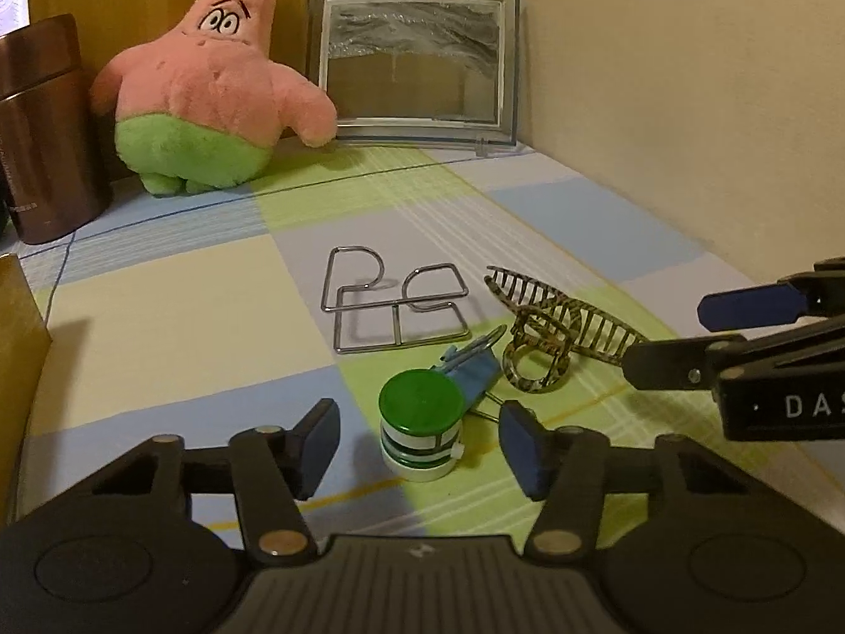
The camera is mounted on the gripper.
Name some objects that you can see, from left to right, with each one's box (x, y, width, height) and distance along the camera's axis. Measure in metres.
green lid small jar: [379, 369, 87, 112]; 0.157 m
blue binder clip: [432, 325, 75, 84]; 0.201 m

